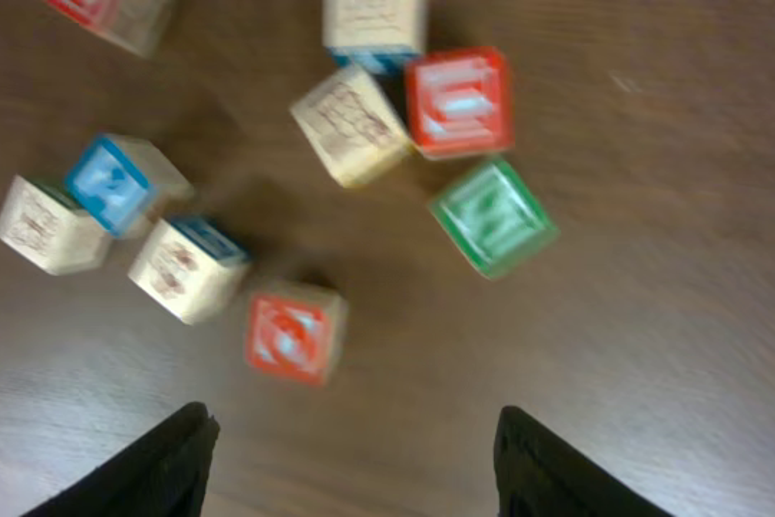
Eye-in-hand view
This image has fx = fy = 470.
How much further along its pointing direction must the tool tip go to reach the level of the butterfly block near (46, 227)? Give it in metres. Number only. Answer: 0.114
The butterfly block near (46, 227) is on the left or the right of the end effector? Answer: left
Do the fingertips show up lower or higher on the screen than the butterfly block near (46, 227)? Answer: lower
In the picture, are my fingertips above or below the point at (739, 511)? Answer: above
